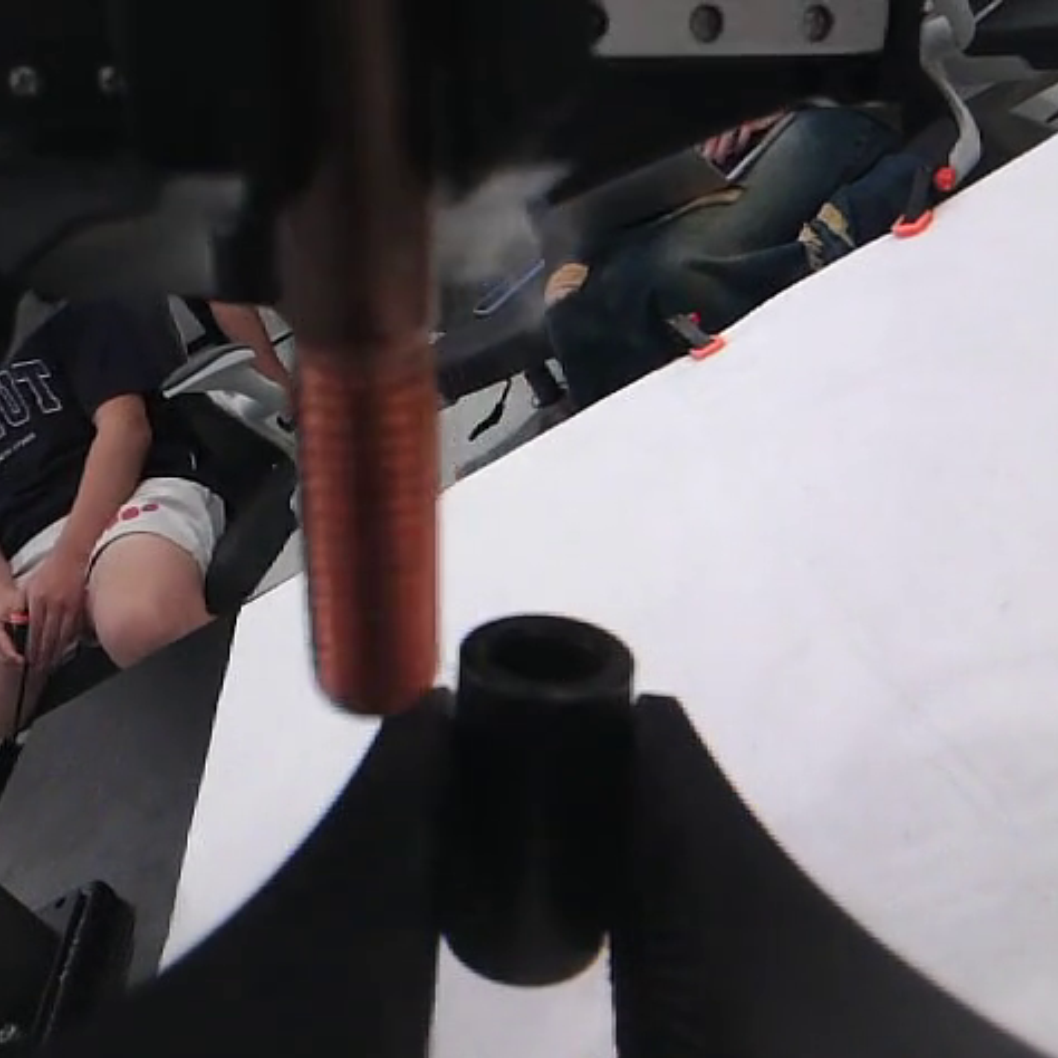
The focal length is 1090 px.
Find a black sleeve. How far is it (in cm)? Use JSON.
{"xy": [532, 791], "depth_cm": 10.8}
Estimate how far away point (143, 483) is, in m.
1.629
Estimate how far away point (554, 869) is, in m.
0.111
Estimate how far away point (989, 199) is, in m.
0.595
